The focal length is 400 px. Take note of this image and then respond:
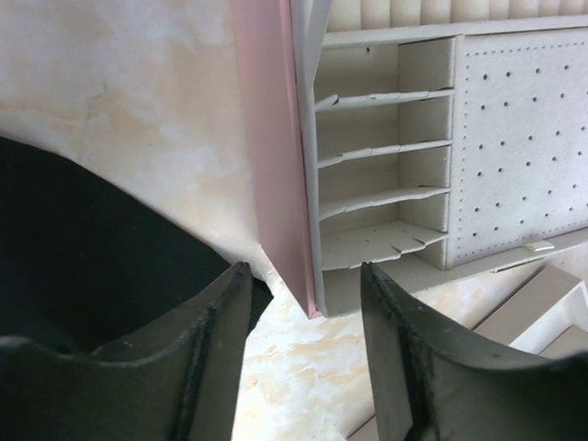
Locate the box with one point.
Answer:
[384,202]

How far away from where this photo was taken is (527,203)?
0.605ft

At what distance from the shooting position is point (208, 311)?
3.73 inches

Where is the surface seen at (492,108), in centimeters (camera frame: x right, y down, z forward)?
(8.2, -4.6, 16.1)

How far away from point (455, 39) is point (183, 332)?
135 mm

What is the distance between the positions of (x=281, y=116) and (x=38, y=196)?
0.112 meters

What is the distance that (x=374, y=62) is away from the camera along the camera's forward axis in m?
0.171

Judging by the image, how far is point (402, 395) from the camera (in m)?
0.083

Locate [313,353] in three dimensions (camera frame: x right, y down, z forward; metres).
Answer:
(0.014, 0.090, 0.270)

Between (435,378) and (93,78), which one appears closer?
(435,378)

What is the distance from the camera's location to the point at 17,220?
0.160 m

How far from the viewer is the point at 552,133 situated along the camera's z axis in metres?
0.176

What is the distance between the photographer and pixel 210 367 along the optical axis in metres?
0.086

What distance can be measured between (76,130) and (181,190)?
0.176 ft

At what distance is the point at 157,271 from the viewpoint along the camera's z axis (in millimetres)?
209

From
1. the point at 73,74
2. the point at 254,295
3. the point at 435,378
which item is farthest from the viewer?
the point at 254,295

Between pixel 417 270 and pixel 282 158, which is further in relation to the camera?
pixel 417 270
